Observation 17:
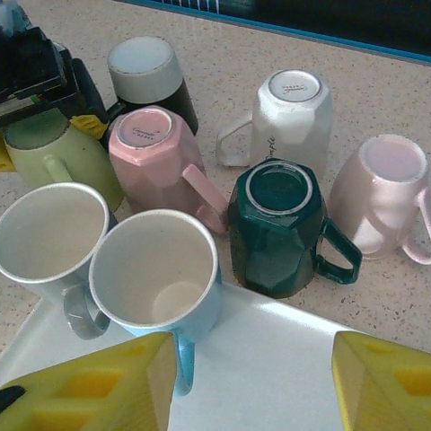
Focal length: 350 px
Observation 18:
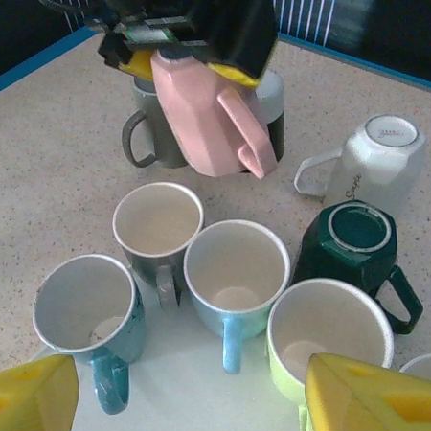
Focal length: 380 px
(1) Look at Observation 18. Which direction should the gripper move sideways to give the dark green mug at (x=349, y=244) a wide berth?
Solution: left
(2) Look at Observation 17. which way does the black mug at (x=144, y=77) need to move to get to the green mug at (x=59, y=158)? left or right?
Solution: left
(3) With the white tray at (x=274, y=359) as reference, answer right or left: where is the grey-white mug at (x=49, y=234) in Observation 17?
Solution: left
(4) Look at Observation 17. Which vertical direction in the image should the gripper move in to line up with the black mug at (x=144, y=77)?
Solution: up
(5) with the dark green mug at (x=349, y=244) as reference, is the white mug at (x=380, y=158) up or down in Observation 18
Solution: up
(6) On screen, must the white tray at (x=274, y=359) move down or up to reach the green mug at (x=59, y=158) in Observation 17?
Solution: up
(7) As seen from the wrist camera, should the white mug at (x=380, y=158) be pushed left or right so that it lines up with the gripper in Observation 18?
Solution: left
